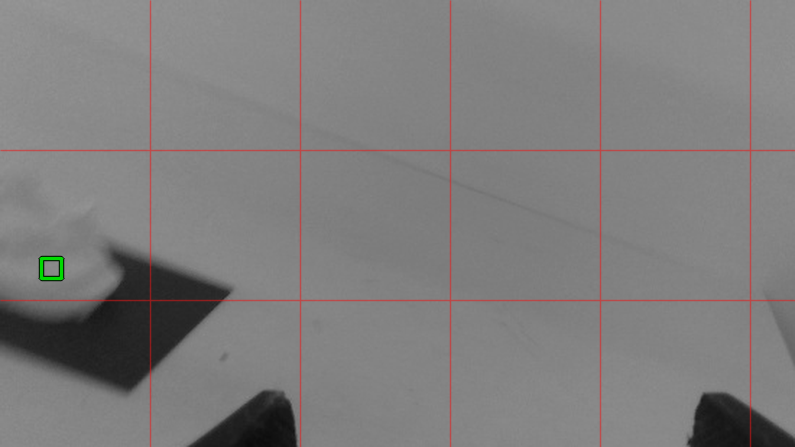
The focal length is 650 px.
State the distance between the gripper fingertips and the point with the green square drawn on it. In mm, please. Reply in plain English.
The fingertips are 301 mm from the point with the green square drawn on it.

